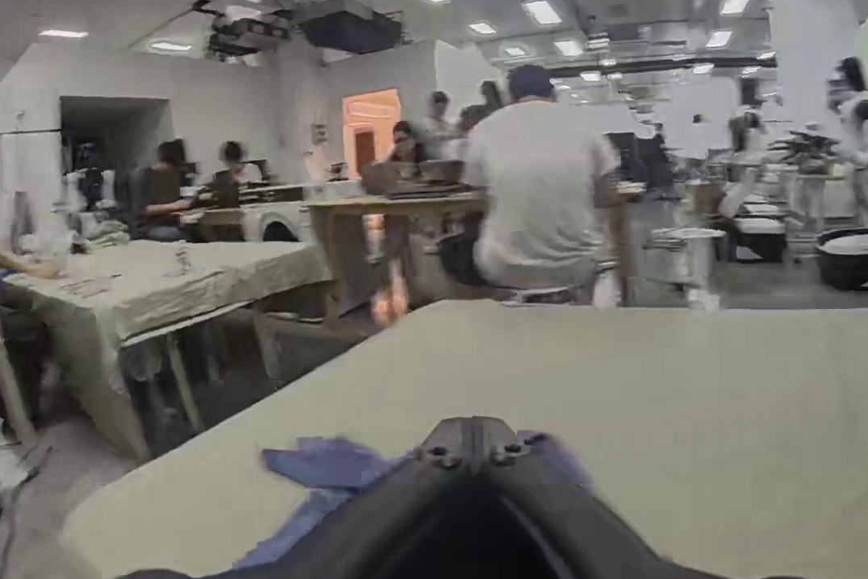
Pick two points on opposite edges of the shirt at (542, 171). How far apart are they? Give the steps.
Physical size ≈ 64.8 cm
Edges: (542, 101), (542, 287)
Apparent size = 287 - 101 = 186 px
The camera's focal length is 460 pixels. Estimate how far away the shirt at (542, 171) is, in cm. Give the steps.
Distance = focal length · physical size / apparent size = 460 · 64.8 / 186 = 160.3 cm
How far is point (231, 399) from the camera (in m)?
1.659
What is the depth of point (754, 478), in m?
0.457
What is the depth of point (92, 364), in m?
1.121
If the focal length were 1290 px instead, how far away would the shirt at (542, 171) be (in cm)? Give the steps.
Distance = focal length · physical size / apparent size = 1290 · 64.8 / 186 = 449.4 cm
